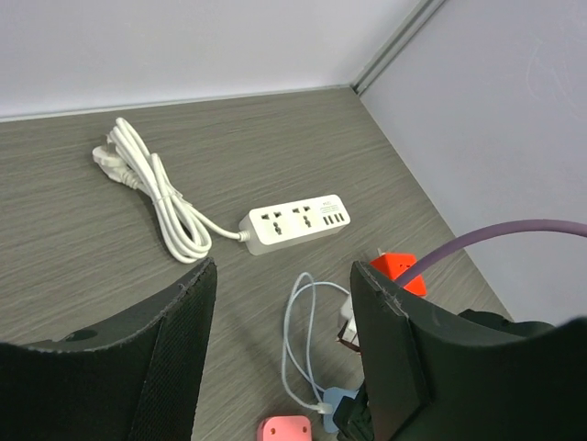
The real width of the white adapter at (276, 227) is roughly two inches.
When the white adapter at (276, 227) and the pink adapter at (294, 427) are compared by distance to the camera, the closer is the pink adapter.
